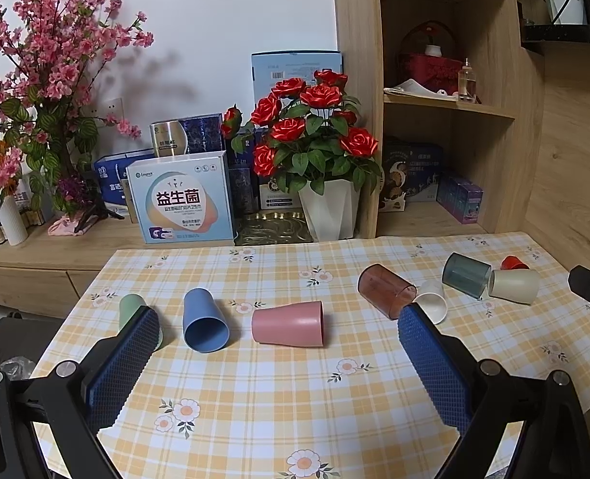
1. Pick the farther one: the spot at pixel column 434, row 237 or the spot at pixel column 253, row 339. Answer in a sentence.
The spot at pixel column 434, row 237 is the more distant one.
2. Quick one: the spot at pixel column 84, row 78 nearer the lens than the spot at pixel column 428, row 268? Yes or no?
No.
3. is the spot at pixel column 235, row 72 behind the spot at pixel column 387, row 447 depth-wise
Yes or no?
Yes.
4. What's the range from the camera to the spot at pixel column 223, row 150? No need to be exact. Tell me briefly.
79 centimetres.
5. From the spot at pixel column 434, row 237, how far is the spot at pixel column 84, row 78? No need to be exact. Answer in a sentence.
The distance is about 123 centimetres.
6. Find the distance between the spot at pixel column 223, row 150 and the spot at pixel column 428, row 268. No need to be exact. Tell me briefly.
About 61 centimetres, straight-line.
